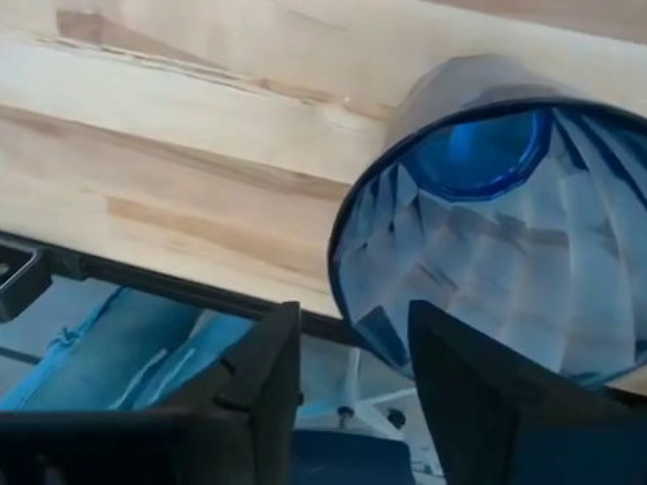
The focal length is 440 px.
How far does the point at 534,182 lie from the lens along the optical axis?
7.38 inches

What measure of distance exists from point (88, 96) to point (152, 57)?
0.047 meters

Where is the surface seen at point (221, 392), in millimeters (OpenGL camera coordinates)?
(-14, -21, -61)

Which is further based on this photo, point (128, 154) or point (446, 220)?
point (128, 154)

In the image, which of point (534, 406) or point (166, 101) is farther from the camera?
point (166, 101)

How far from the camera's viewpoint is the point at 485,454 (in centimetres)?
6.9

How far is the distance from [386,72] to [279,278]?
138 mm

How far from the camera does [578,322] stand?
0.418 feet

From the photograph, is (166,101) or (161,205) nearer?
(166,101)

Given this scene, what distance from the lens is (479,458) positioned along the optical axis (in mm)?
71

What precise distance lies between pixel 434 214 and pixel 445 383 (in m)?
0.119

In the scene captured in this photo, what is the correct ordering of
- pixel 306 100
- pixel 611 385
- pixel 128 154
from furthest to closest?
1. pixel 611 385
2. pixel 128 154
3. pixel 306 100

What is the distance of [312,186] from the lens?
23.5 cm

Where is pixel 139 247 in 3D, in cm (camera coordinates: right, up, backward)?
(-12.0, -0.3, -28.3)

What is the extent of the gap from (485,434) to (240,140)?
0.192 m

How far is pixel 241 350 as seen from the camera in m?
0.076

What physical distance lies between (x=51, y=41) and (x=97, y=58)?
2.4cm

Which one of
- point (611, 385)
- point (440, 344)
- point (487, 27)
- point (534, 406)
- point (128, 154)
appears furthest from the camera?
point (611, 385)

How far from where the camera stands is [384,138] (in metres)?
0.212

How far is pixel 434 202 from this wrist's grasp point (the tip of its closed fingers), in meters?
0.108

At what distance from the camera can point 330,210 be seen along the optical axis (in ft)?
0.791

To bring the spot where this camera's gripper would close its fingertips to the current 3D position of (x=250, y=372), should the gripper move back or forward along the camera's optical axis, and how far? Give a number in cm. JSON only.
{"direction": "back", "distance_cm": 4.2}

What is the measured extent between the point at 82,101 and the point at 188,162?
63 millimetres

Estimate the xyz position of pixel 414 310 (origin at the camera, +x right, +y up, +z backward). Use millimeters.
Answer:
(21, -16, -103)

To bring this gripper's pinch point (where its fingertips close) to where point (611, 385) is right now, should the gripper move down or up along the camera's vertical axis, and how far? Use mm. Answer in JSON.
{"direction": "down", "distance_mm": 71}

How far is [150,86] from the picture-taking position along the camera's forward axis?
0.220 metres

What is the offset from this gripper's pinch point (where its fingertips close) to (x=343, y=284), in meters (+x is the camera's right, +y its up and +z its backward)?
(-0.003, 0.007, -0.013)
